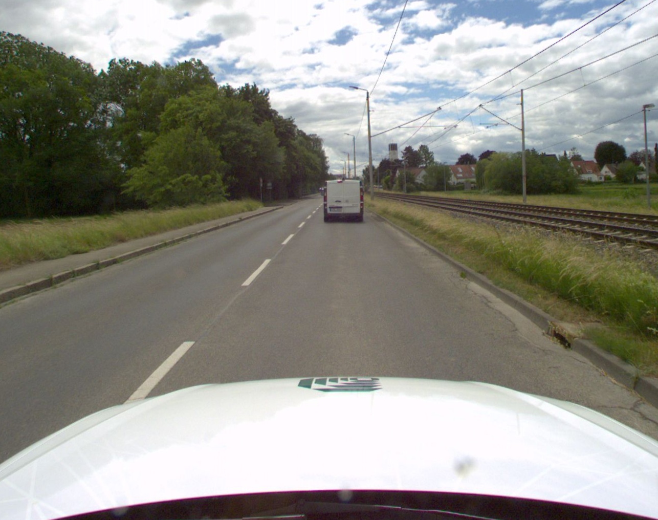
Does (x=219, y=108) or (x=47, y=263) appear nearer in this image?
(x=47, y=263)

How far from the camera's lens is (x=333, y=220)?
23.6m

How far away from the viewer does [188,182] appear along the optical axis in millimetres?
47688

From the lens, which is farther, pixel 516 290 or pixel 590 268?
pixel 516 290

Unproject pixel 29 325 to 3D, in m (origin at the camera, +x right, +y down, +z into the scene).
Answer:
(-3.77, 0.78, 6.46)

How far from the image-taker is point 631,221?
17448mm

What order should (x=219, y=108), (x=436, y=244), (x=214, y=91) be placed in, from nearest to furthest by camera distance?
(x=436, y=244) → (x=219, y=108) → (x=214, y=91)

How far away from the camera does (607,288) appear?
17.0ft

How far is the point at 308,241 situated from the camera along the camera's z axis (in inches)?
569

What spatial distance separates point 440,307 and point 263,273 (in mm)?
3760

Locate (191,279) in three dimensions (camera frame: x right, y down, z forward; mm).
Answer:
(-2435, 317, 8967)

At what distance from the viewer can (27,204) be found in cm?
6499

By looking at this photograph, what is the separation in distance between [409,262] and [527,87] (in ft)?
99.8

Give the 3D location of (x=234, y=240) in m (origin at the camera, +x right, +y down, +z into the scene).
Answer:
(-2.98, -0.66, 15.85)

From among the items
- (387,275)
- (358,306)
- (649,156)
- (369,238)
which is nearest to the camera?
(358,306)

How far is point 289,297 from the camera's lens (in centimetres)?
714

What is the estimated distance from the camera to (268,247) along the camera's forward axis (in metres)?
13.1

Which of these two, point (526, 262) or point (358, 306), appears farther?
point (526, 262)

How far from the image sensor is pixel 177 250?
13692 millimetres

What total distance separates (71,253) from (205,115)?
3850cm

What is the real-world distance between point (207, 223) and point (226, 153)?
103 ft

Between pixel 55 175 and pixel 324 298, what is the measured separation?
201 ft

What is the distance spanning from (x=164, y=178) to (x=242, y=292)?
1584 inches
